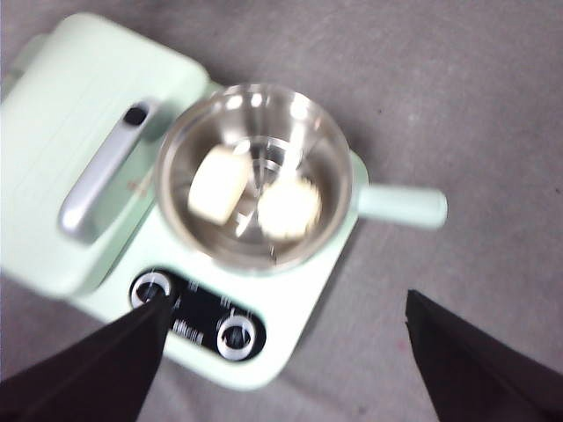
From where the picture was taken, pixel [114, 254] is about 14.3 inches away.
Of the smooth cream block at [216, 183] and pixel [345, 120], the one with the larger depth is pixel [345, 120].
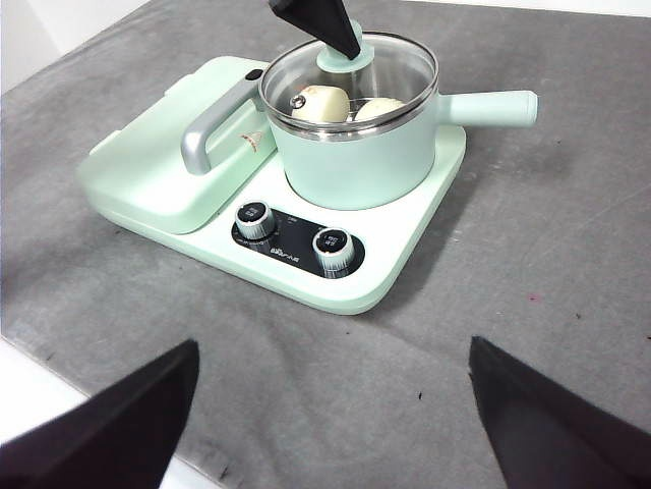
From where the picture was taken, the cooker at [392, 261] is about 14.9 inches away.
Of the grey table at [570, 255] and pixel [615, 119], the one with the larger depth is pixel [615, 119].
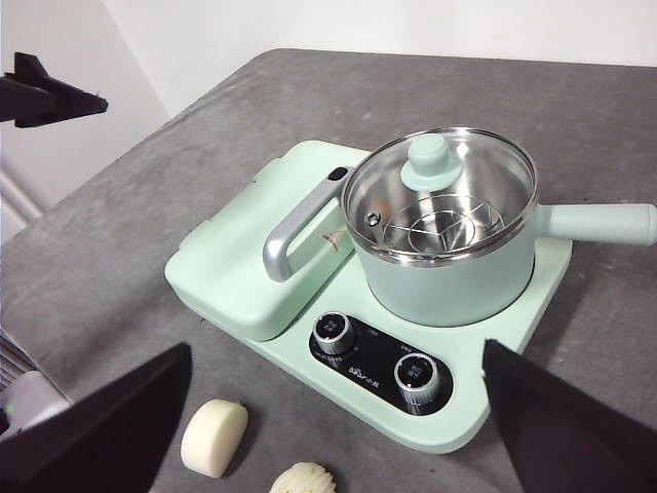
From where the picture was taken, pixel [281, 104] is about 34.3 inches away.
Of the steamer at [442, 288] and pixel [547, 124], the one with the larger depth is pixel [547, 124].
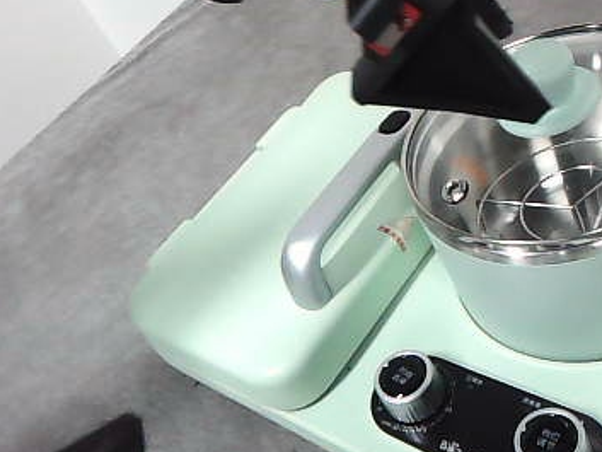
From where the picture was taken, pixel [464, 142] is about 15.7 inches away.
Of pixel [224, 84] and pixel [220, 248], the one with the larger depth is pixel [224, 84].
